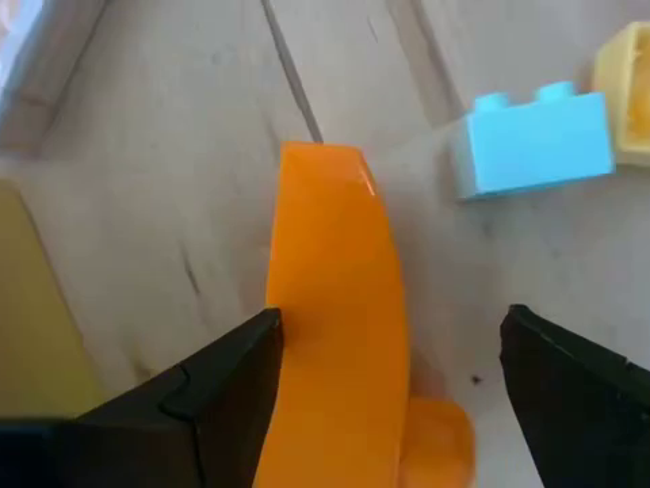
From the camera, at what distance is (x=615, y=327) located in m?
0.128

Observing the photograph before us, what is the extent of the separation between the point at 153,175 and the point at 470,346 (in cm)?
11.4

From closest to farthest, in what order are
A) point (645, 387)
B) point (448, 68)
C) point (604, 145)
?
point (645, 387) < point (604, 145) < point (448, 68)

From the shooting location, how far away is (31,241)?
0.149m

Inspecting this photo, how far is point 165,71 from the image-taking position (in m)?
0.143

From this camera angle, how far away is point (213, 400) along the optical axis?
6.6 cm

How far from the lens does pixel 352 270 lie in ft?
0.342

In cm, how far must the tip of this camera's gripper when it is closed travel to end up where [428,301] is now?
3.0

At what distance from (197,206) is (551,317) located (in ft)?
0.382

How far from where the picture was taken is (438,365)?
13.5 centimetres

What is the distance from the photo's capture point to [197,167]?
143 millimetres

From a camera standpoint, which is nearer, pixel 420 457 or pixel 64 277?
pixel 420 457

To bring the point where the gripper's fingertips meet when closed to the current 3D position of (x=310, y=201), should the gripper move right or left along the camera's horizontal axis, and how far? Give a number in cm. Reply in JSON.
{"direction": "left", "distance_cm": 1.9}

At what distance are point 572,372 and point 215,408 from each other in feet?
0.193

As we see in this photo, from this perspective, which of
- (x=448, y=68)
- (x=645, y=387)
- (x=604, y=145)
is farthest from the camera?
(x=448, y=68)

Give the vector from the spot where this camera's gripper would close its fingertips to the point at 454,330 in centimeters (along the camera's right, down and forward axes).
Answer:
(2.4, 0.7, 2.5)

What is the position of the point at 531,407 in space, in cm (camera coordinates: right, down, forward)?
(4.2, 3.3, 8.6)

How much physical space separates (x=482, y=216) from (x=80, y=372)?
13.8cm

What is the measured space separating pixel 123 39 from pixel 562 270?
156 millimetres

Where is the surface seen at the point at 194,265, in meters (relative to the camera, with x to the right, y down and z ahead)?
(-0.042, 0.007, 0.144)

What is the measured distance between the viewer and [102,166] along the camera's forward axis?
147 mm

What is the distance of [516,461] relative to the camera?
0.434 ft

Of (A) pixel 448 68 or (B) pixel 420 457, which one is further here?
(A) pixel 448 68

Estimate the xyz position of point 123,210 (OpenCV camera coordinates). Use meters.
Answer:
(-0.065, -0.011, 0.146)

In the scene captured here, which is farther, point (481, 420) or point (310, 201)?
point (481, 420)

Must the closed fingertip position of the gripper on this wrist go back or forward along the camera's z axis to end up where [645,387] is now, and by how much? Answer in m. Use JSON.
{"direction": "back", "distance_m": 0.046}

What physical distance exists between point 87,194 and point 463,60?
127mm
